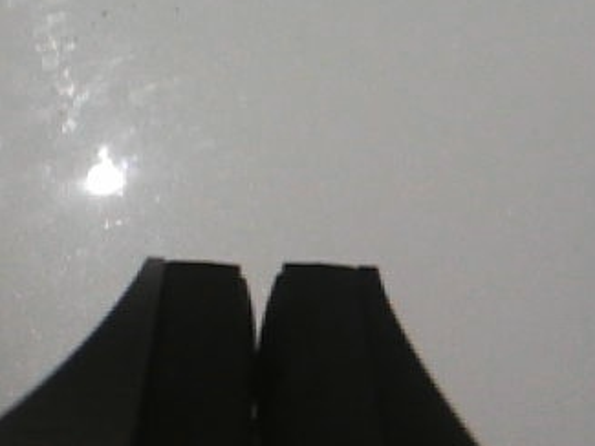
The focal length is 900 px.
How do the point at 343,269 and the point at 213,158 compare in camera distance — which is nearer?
the point at 343,269

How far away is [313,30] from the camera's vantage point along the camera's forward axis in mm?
379

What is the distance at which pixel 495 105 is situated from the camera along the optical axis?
1.229 ft

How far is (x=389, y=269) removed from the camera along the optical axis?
0.332 meters

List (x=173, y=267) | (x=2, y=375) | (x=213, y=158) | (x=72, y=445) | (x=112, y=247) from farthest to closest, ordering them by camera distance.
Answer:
(x=213, y=158), (x=112, y=247), (x=2, y=375), (x=173, y=267), (x=72, y=445)

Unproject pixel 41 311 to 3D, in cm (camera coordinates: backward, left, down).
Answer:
(-30.2, 8.6, 2.9)

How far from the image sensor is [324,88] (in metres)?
0.364

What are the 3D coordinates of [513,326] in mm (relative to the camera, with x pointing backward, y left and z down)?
(-329, -77, 36)

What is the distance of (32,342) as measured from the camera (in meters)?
0.297

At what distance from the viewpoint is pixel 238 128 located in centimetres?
34.9

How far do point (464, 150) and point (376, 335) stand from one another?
0.879ft

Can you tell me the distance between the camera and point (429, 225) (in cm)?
34.3

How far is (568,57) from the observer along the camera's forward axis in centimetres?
39.4

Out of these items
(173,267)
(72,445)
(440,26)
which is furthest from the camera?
(440,26)

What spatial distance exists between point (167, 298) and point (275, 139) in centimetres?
24.6

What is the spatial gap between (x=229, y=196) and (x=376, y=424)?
0.250 m

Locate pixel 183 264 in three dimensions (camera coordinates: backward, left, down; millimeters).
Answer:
(-117, 15, 5)

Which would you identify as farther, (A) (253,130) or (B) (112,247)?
(A) (253,130)

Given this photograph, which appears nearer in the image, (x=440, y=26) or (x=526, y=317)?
(x=526, y=317)

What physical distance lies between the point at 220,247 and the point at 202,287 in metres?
0.214

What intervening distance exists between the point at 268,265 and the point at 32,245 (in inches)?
3.27

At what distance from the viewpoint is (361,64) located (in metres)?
0.374

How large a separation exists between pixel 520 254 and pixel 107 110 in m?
0.166
